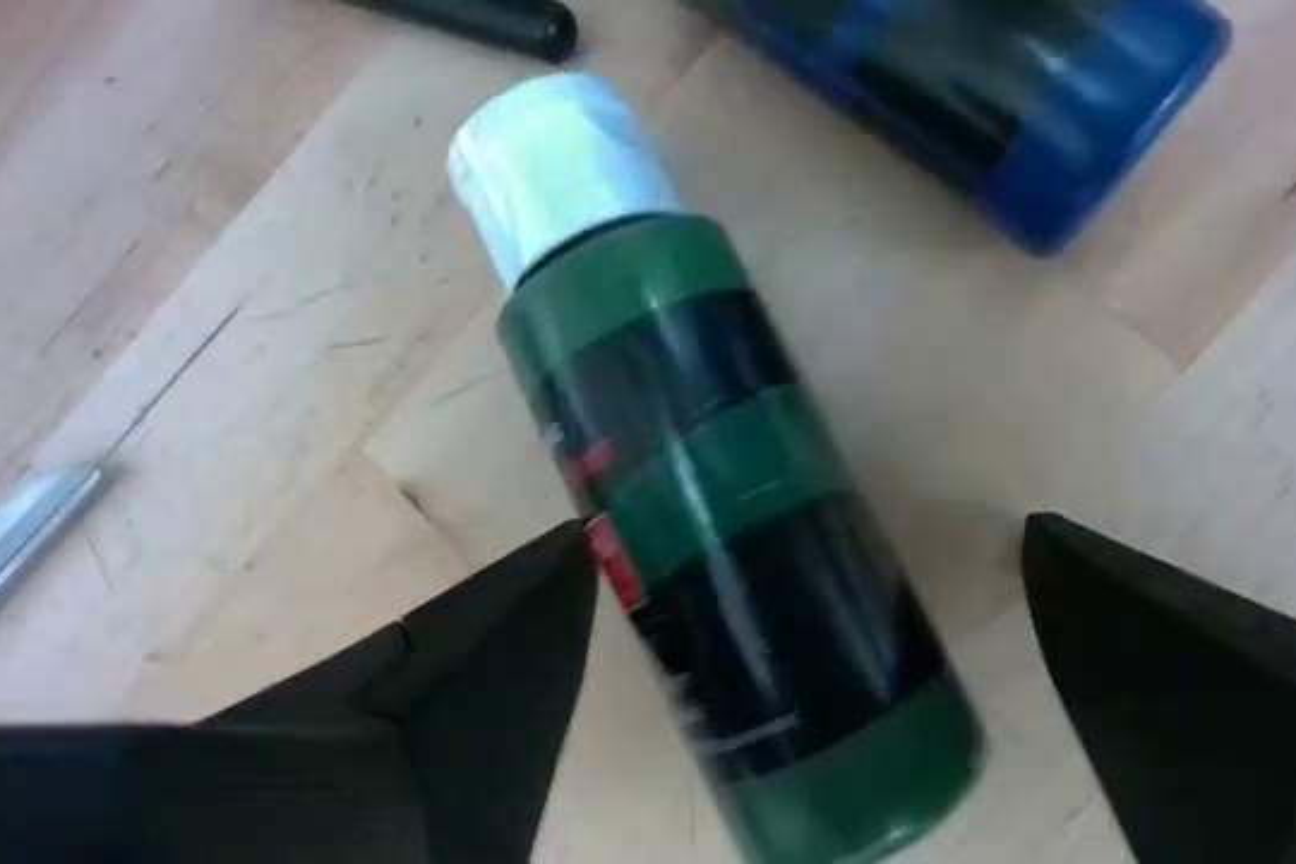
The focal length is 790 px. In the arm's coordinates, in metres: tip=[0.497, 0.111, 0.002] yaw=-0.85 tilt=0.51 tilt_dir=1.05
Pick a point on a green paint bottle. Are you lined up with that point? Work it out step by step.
Green paint bottle: at (742, 548)
Spot straight below the gripper: (827, 558)
Error right in the picture: about -0.007 m
Error up in the picture: about 0.002 m
Picture right, in the arm's axes = (cos(yaw), sin(yaw)) = (cos(-0.85), sin(-0.85)) = (0.660, -0.751)
Picture up, in the arm's axes = (-sin(yaw), cos(yaw)) = (0.751, 0.660)
Move = error right * picture right + error up * picture up = -0.007 * (0.660, -0.751) + 0.002 * (0.751, 0.660) = (-0.003, 0.007) m
Target = tip + move = (0.497, 0.111) + (-0.003, 0.007) = (0.494, 0.118) m
Distance to move = sqrt((-0.003)^2 + 0.007^2) = 0.008 m
Lined up (within 0.02 m)? 0.008 < 0.02, so yes
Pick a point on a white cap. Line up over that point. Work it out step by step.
White cap: at (555, 171)
Spot straight below the gripper: (827, 558)
Error right in the picture: about -0.030 m
Error up in the picture: about 0.046 m
Picture right, in the arm's axes = (cos(yaw), sin(yaw)) = (cos(-0.85), sin(-0.85)) = (0.660, -0.751)
Picture up, in the arm's axes = (-sin(yaw), cos(yaw)) = (0.751, 0.660)
Move = error right * picture right + error up * picture up = -0.030 * (0.660, -0.751) + 0.046 * (0.751, 0.660) = (0.015, 0.053) m
Target = tip + move = (0.497, 0.111) + (0.015, 0.053) = (0.512, 0.164) m
Distance to move = sqrt(0.015^2 + 0.053^2) = 0.055 m
Lined up before the move (within 0.02 m)? 0.055 >= 0.02, so no
